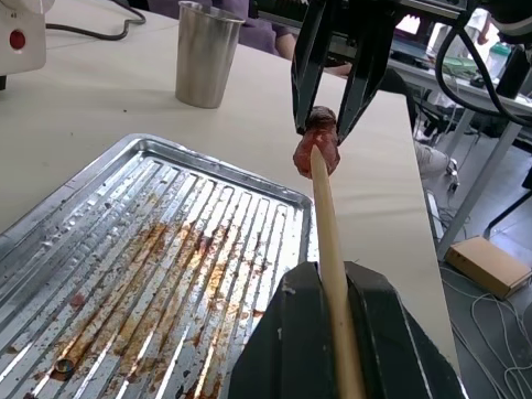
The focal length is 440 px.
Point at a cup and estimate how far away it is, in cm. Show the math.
Location: (206, 54)
Opposite edges: (187, 103), (212, 6)
Apparent size = √((212 - 187)² + (103 - 6)²) = 100 px
Actual size ≈ 10.1 cm
Distance from the camera = focal length × actual size / apparent size = 440 × 10.1 / 100 = 44.4 cm
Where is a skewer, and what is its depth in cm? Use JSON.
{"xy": [329, 259], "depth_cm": 9.2}
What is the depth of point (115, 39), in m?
0.568
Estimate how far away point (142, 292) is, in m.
0.196
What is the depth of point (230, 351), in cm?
18.4
